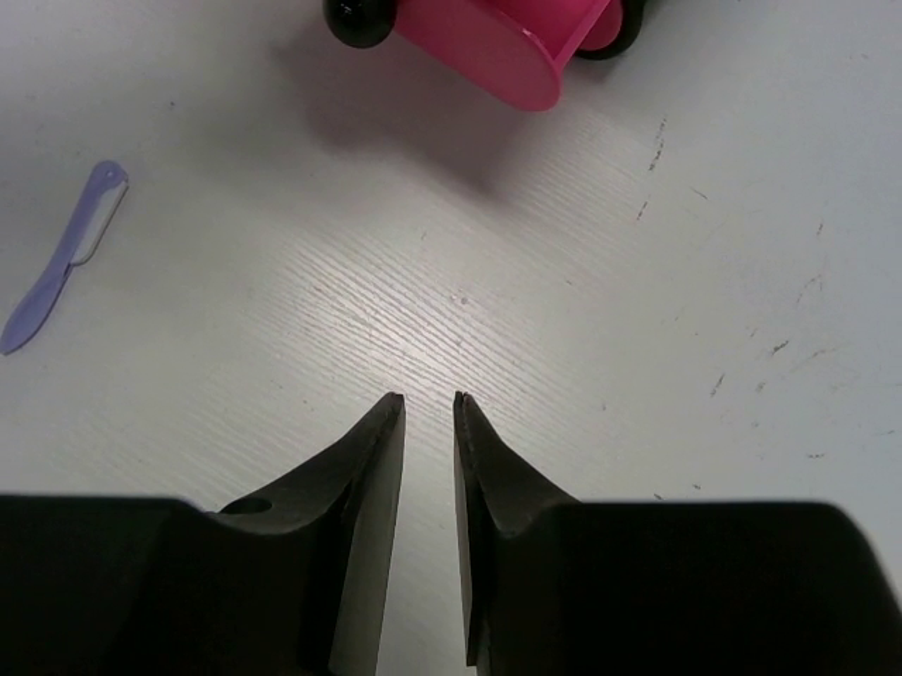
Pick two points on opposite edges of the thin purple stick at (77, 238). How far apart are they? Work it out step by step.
Real span ~ 10.4 cm
Edges: (15, 351), (119, 164)
Span in the image = sqrt((119 - 15)**2 + (351 - 164)**2) = 214 px
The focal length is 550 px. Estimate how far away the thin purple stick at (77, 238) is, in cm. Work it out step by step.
Depth = focal length * real span / span in the image = 550 * 10.4 / 214 = 26.7 cm
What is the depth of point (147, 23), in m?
0.299
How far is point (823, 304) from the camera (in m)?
0.311
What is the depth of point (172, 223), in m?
0.279
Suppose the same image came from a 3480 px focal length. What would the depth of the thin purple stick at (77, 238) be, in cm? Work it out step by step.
Depth = focal length * real span / span in the image = 3480 * 10.4 / 214 = 169.1 cm
